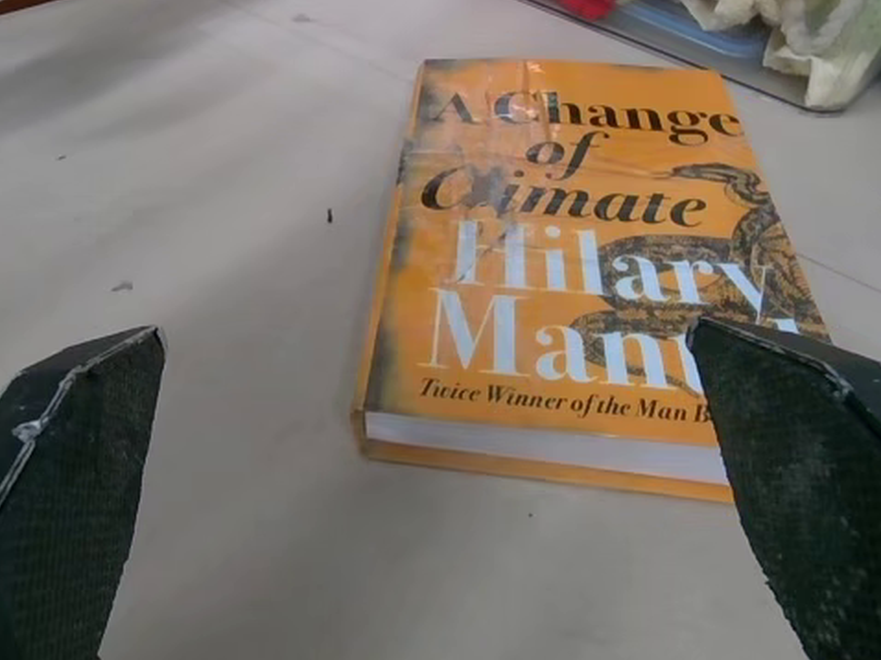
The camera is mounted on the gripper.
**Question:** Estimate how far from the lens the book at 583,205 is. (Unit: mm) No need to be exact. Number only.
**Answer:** 295

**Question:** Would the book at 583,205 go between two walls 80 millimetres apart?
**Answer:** No.

